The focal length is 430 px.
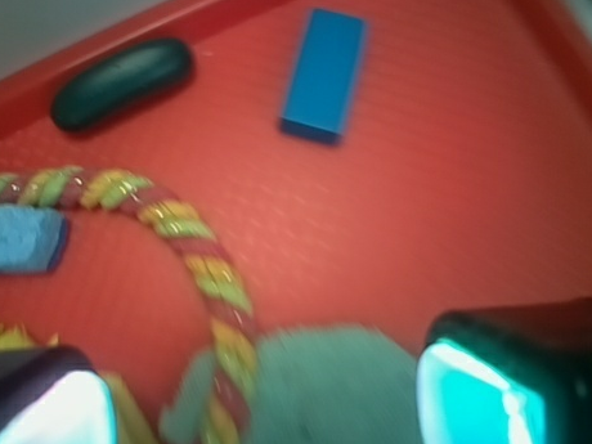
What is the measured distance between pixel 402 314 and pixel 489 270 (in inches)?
1.86

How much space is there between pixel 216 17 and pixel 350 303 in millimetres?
155

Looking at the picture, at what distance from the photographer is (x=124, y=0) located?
19.5cm

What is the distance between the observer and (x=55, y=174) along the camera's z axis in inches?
7.20

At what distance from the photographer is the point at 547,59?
0.735ft

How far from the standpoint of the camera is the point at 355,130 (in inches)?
8.21

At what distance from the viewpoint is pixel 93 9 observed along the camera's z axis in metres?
0.191

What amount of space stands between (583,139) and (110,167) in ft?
0.781

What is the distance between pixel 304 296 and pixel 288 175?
0.057m

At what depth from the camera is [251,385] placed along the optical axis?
171mm

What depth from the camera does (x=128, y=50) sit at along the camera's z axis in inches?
7.58

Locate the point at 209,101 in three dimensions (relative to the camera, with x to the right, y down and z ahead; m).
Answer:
(-0.042, -0.059, 0.206)

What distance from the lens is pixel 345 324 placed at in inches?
7.42

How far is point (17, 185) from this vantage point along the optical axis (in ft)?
0.591

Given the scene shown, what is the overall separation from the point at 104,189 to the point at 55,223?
0.026 metres

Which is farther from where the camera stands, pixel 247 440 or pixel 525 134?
pixel 525 134

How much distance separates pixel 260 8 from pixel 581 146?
0.179 metres

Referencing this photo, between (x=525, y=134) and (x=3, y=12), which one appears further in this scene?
(x=525, y=134)

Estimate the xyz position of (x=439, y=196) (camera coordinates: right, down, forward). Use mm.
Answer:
(68, -12, 205)

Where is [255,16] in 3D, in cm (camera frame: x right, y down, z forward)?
(-2.1, -10.7, 21.8)
